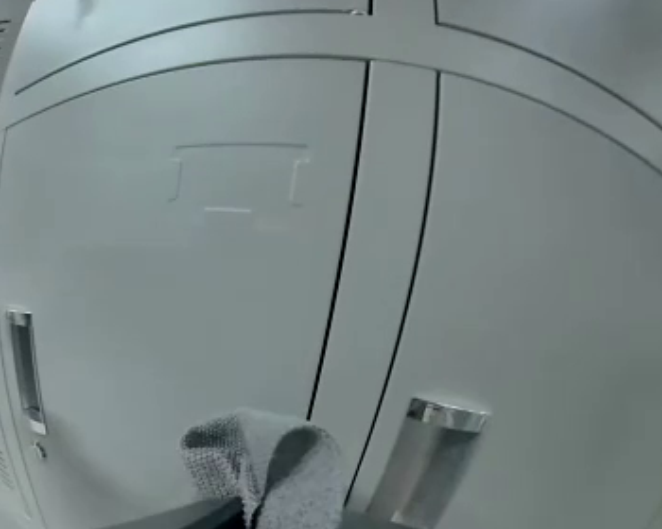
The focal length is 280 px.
the spot at (445, 341) z-depth: 12.2 centimetres
d(the spot at (364, 176), the spot at (292, 112)): 4.3 centimetres
viewer distance to the spot at (154, 399): 12.6 centimetres
